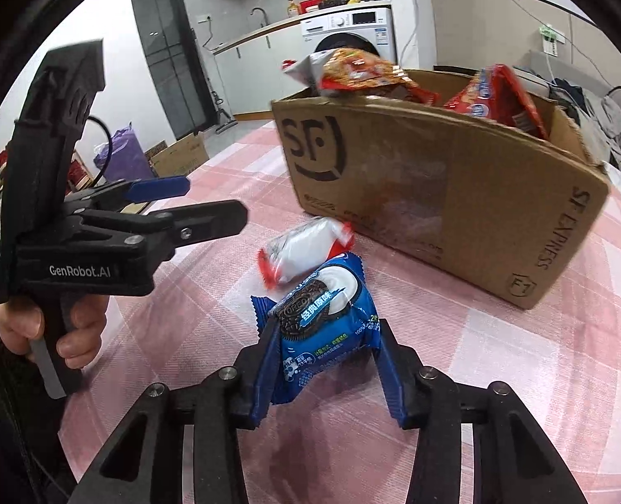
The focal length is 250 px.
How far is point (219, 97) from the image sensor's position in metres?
2.233

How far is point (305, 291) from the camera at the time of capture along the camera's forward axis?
11.9 cm

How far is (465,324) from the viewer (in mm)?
119

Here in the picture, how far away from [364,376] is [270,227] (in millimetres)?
164

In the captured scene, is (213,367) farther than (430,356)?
Yes

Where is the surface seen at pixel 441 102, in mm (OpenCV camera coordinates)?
(128, -154, 196)

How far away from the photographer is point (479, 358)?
0.103 meters

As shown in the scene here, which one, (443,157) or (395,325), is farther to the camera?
(395,325)

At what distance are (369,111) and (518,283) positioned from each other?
0.123m

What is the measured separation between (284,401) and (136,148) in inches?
58.06

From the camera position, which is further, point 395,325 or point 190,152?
point 190,152

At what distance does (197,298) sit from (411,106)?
20.3cm

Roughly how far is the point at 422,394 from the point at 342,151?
132 millimetres

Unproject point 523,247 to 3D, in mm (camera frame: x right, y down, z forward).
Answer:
(105, -4, 92)

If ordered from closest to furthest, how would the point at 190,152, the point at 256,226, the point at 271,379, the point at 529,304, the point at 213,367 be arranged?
the point at 271,379 → the point at 529,304 → the point at 213,367 → the point at 256,226 → the point at 190,152

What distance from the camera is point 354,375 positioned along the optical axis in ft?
0.382

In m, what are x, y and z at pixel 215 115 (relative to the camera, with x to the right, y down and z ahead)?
(-1.053, -1.505, 2.328)

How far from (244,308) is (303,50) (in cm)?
202.7

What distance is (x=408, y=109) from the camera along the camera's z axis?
93mm

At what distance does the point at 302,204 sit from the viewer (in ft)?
0.702

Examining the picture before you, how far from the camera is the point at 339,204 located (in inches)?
7.06

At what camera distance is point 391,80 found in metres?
0.113

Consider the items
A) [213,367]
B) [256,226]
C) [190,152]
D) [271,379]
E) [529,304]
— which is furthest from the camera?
[190,152]
